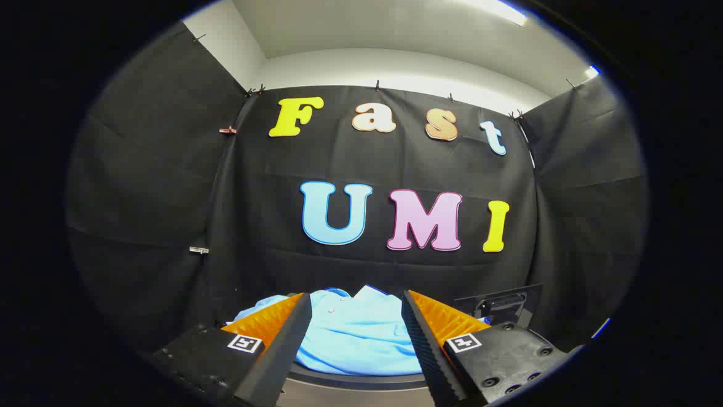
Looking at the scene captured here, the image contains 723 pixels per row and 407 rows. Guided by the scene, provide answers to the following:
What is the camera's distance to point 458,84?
3.664 ft

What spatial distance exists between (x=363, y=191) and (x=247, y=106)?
1.018m

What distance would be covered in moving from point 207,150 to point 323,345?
1087mm

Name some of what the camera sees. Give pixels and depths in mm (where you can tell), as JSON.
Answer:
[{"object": "light blue shirt", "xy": [358, 334], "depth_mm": 240}, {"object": "washing machine", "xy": [355, 390]}]

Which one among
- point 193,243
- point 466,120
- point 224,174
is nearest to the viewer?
point 193,243

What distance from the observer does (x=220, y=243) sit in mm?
804

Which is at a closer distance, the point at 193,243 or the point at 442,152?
the point at 193,243

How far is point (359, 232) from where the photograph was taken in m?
0.879

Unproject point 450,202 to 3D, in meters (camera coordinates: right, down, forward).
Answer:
(0.443, -0.006, 0.919)

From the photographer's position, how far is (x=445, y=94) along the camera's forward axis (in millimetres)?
1084

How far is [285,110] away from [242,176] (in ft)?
1.675

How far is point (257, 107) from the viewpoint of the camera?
100.7cm

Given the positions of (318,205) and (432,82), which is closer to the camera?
(318,205)

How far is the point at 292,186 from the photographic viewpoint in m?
0.913

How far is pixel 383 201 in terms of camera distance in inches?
35.91

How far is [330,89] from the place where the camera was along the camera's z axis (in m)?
1.049

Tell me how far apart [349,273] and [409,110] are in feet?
3.487

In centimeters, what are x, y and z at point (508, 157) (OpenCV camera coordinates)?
(96.9, -34.9, 99.7)
